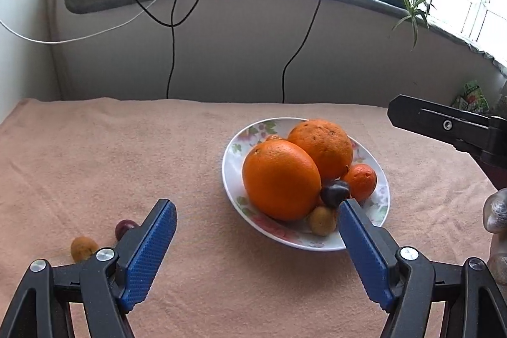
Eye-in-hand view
### Would you say the smooth large orange @ column 281, row 177 is wider than 2 in? (yes/no)
yes

### Tell me how far into the scene the floral plate @ column 293, row 234 sits, measured from the camera.
About 8.0 in from the camera.

